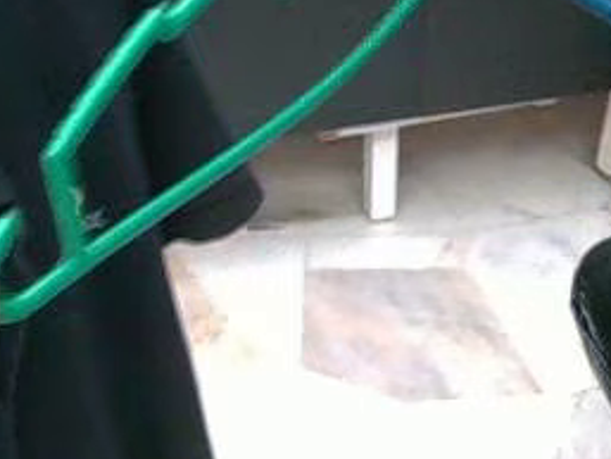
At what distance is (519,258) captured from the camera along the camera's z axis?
4.445ft

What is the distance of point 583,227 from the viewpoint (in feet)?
4.631

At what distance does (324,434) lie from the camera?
3.644 feet

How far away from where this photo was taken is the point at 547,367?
1.190 metres

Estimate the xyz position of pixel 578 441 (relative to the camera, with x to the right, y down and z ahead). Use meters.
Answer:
(0.305, 0.237, 1.101)

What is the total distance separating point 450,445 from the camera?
1.095 metres

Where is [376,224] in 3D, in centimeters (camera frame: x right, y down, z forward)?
(10.3, -0.8, 141.6)

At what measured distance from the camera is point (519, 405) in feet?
3.747

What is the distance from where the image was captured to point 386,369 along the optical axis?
118.8cm

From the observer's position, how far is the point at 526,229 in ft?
4.618

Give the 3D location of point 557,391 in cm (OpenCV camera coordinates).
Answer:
(29.6, 19.1, 115.9)

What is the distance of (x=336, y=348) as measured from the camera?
3.997 feet
